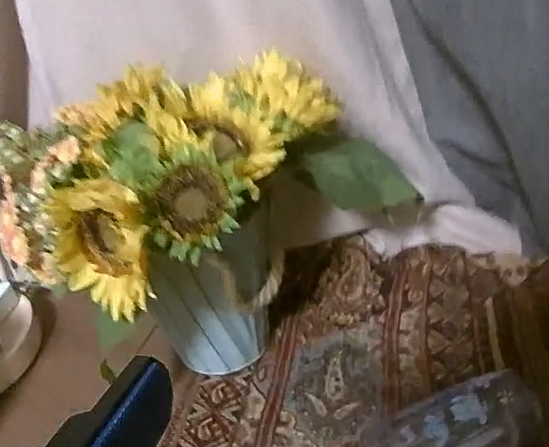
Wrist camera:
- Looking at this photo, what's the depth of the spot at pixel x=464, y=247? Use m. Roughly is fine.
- 0.51 m.
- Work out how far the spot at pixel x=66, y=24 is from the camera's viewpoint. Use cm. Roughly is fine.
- 43 cm.
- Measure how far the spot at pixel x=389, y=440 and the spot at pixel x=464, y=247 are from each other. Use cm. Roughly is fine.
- 27 cm.
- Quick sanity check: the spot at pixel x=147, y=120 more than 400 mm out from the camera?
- No.
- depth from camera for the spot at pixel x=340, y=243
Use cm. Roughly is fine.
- 56 cm.
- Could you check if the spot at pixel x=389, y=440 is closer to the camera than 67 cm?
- Yes.
